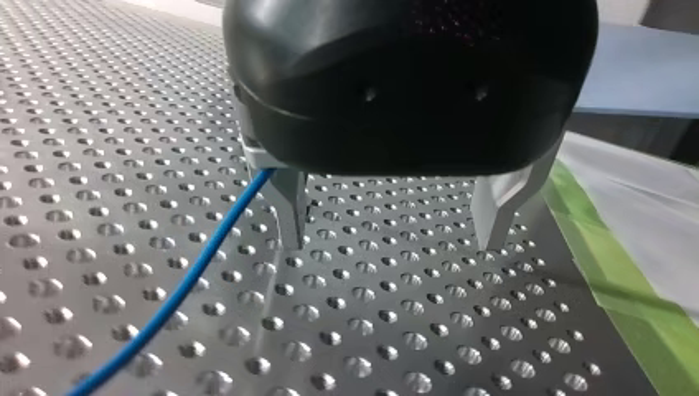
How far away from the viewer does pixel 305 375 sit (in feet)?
0.496

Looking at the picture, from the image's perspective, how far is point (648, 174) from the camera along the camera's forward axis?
21.43 inches

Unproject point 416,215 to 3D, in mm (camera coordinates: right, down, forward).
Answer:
(34, 1, 275)

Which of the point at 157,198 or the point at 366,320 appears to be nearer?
the point at 366,320

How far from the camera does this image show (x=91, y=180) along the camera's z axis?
0.220m

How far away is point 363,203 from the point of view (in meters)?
0.271

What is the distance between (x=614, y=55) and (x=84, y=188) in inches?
34.41

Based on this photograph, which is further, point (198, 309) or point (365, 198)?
point (365, 198)

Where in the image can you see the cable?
(193, 276)

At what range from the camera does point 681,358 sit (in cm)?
21.4

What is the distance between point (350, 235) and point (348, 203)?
0.034 m

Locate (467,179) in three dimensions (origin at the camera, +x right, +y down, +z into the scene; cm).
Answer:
(7.9, -2.4, 35.0)

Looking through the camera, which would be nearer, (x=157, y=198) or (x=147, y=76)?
(x=157, y=198)

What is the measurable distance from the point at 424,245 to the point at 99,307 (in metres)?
0.146

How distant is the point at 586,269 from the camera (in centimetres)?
26.7

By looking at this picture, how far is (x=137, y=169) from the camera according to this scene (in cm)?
24.2

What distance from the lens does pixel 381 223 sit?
0.255 m

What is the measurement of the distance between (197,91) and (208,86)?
22 millimetres
